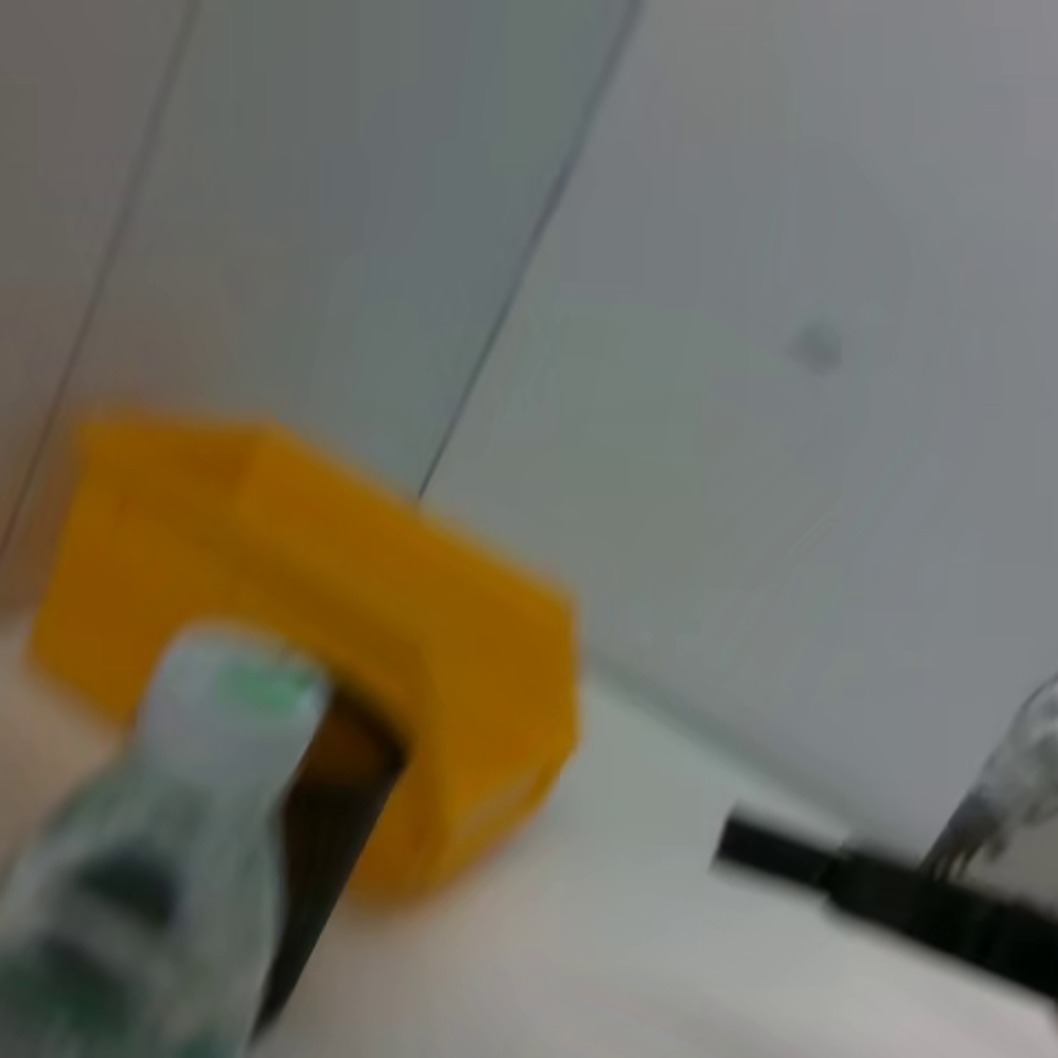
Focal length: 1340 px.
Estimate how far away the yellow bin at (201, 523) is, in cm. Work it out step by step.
True size ~ 23.8 cm
Edge pixels: (71, 514), (544, 792)
Size in pixels = sqrt((544 - 71)**2 + (792 - 514)**2) = 549 px
Distance from the camera = focal length * true size / size in pixels = 1340 * 23.8 / 549 = 58.1 cm
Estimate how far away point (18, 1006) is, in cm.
25.1
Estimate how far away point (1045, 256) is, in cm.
76.9
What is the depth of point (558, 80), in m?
0.780
